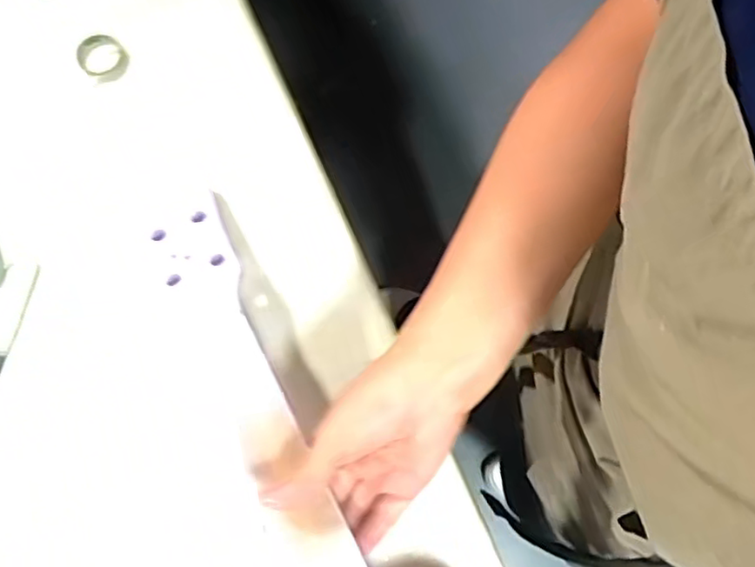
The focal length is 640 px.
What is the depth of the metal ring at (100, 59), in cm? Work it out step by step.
Endpoints: (75, 58), (129, 58)
True size ~ 4.2 cm
Size in pixels = 129 - 75 = 54 px
Distance = focal length * true size / size in pixels = 640 * 4.2 / 54 = 49.8 cm
